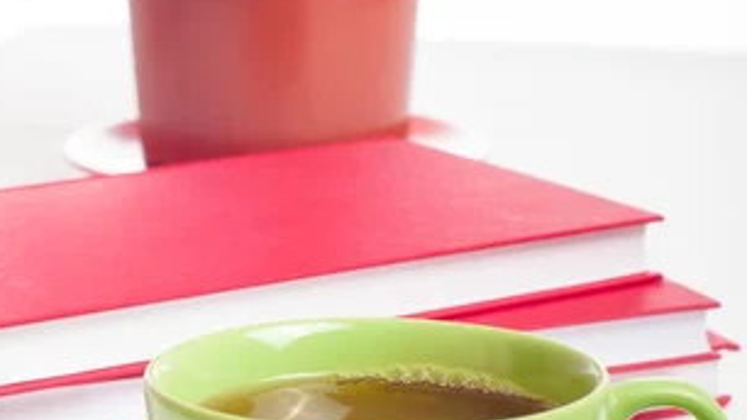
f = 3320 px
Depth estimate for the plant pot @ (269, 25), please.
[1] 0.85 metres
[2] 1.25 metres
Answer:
2
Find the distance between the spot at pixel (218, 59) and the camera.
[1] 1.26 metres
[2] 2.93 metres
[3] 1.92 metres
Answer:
1
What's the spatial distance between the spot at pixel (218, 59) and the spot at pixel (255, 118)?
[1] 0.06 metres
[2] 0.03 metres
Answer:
2
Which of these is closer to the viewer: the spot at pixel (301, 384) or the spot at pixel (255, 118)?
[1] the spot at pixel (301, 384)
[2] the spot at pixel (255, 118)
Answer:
1
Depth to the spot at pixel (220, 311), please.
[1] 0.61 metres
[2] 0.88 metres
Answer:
2
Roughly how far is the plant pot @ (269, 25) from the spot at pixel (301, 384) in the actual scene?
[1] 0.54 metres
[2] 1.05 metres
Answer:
1
